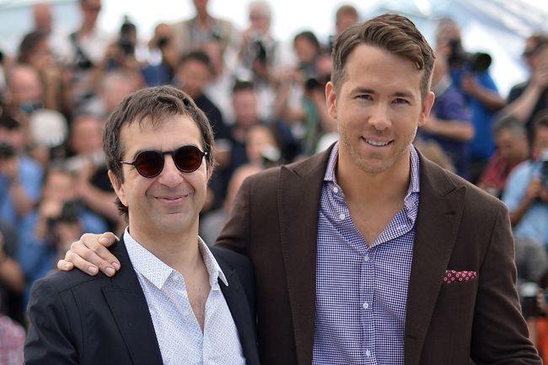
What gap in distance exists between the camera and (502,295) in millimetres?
2881

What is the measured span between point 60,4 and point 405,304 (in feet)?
26.6

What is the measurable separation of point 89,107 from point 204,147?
5.45m

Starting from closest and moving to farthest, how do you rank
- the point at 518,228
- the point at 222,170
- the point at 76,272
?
the point at 76,272, the point at 518,228, the point at 222,170

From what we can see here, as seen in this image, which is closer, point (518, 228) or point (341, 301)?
point (341, 301)

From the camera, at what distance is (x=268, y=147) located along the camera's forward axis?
669 cm

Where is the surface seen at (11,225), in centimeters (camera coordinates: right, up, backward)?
(-184, -30, -627)

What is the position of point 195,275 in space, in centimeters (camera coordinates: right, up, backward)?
(-25, -29, -279)

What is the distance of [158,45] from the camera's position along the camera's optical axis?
8.32 metres

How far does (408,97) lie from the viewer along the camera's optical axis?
111 inches

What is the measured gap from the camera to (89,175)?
22.3ft

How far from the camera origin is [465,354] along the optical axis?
288 cm

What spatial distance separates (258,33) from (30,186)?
2762mm

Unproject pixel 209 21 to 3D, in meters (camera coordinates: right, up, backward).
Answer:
(-0.62, 1.54, -8.53)

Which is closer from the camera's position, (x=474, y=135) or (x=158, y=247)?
(x=158, y=247)

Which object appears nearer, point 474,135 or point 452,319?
point 452,319

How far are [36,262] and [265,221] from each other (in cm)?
355

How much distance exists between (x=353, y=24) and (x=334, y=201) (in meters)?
0.60

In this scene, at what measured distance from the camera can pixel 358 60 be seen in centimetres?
288

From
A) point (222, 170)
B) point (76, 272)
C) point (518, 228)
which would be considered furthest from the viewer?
point (222, 170)

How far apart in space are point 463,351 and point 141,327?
3.43 feet

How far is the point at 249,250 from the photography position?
3.10m

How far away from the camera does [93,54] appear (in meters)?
8.41
